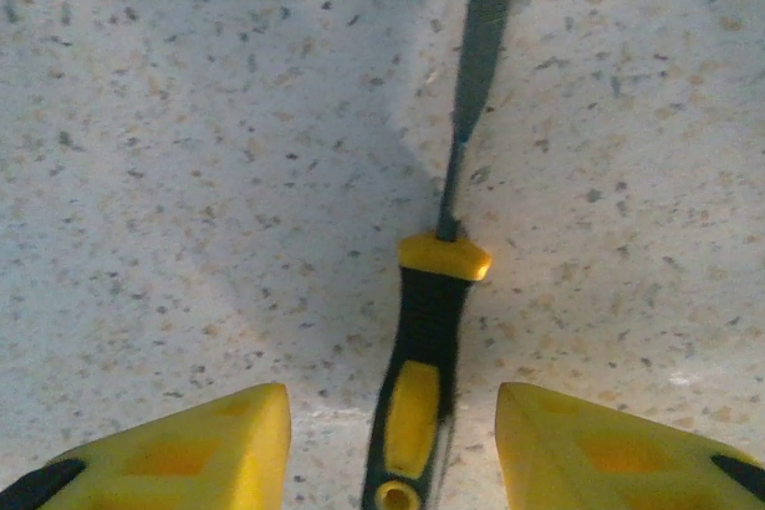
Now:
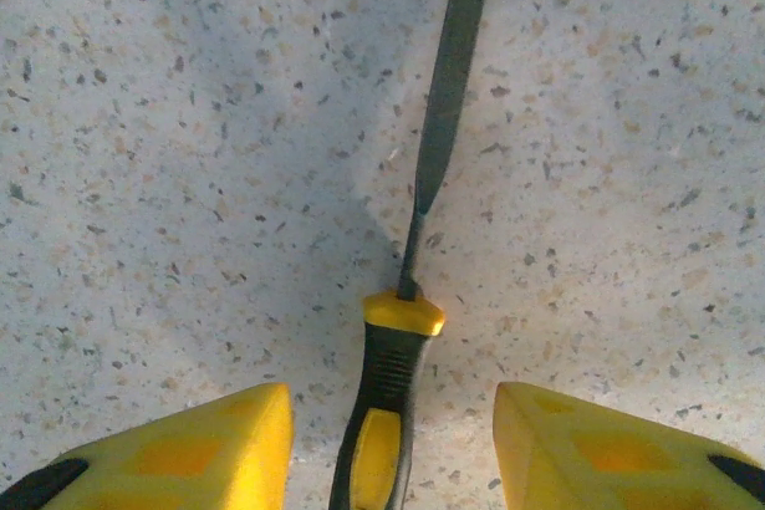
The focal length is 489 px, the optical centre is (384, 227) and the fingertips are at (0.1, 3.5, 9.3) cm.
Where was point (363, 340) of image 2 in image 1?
[400, 287]
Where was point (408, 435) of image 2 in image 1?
[449, 392]
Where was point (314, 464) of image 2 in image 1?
[353, 419]
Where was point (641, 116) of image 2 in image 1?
[744, 8]
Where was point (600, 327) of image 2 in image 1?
[683, 277]
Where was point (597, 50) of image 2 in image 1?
out of view
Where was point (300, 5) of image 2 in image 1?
out of view
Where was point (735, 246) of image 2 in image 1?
out of view
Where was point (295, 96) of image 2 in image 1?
[323, 18]
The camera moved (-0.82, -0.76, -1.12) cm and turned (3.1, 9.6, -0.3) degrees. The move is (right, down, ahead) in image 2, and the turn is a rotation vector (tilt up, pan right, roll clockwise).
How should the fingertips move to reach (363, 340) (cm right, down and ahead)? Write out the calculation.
Match in image 1: (400, 287)
Lens distortion: small
With the camera's turn undone = (400, 287) rotated by (-3.1, -9.6, 0.3) degrees = (317, 315)
Disparity in x = 317 - 363 = -46 px
Pixels from centre = 317 - 384 = -67 px
Depth = (focal length × move right - pixels from centre × move ahead) / disparity = (489 × (-0.82) - (-67) × (-1.12)) / (-46) = (-400.98 - 75.04) / (-46) = -476.02 / (-46) = 10.3 cm
Right of the camera = (x - centre x) × depth / focal length = (363 - 384) × 10.3 / 489 = -0.4 cm
Down from the camera = (y - centre y) × depth / focal length = (340 - 227) × 10.3 / 489 = 2.4 cm
From the fingertips = (right, down, depth) - fingertips = (-0.4, 2.4, 10.3) - (0.1, 3.5, 9.3) = (-0.5, -1.1, 1.0) cm
Would closing now pinch that exact spot? maybe
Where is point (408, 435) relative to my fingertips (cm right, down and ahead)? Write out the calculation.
Match in image 1: (449, 392)
Lens distortion: small
With the camera's turn undone = (449, 392) rotated by (-3.1, -9.6, 0.3) degrees = (366, 421)
Disparity in x = 366 - 408 = -42 px
Pixels from centre = 366 - 384 = -18 px
Depth = (focal length × move right - pixels from centre × move ahead) / disparity = (489 × (-0.82) - (-18) × (-1.12)) / (-42) = (-400.98 - 20.16) / (-42) = -421.14 / (-42) = 10.0 cm
Right of the camera = (x - centre x) × depth / focal length = (408 - 384) × 10.0 / 489 = 0.5 cm
Down from the camera = (y - centre y) × depth / focal length = (435 - 227) × 10.0 / 489 = 4.3 cm
From the fingertips = (right, down, depth) - fingertips = (0.5, 4.3, 10.0) - (0.1, 3.5, 9.3) = (0.4, 0.8, 0.7) cm
Would closing now pinch that exact spot? maybe
